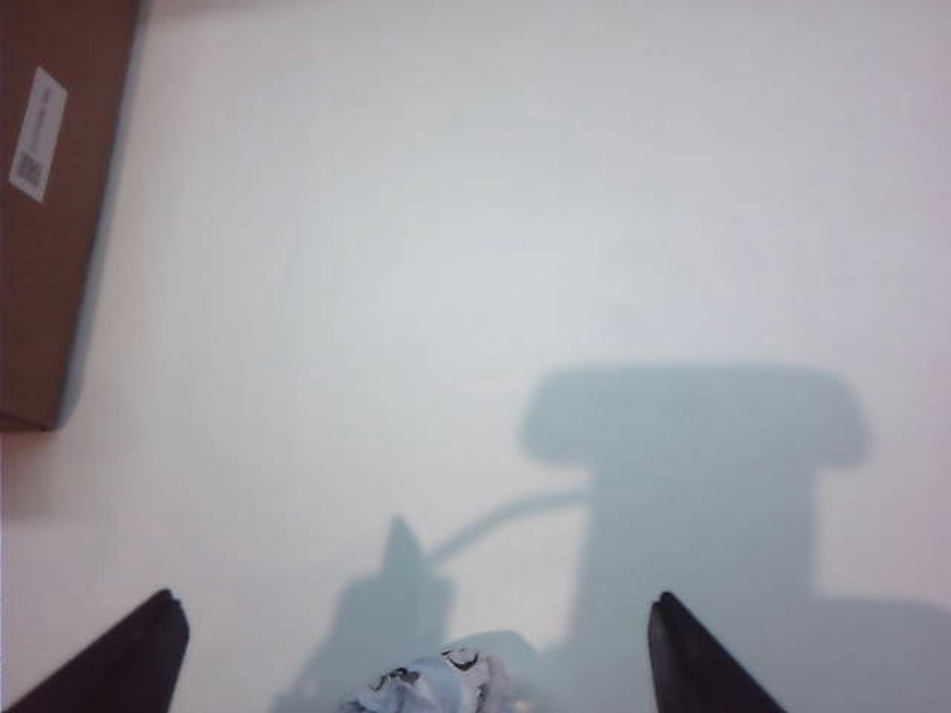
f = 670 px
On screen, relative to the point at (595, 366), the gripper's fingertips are lower.
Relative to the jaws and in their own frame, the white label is 5.3 inches left, 1.2 inches up and 6.0 inches forward.
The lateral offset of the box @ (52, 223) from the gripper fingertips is 5.2 inches left.
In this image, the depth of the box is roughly 8.6 inches.
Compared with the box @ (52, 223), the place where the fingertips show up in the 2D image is lower.
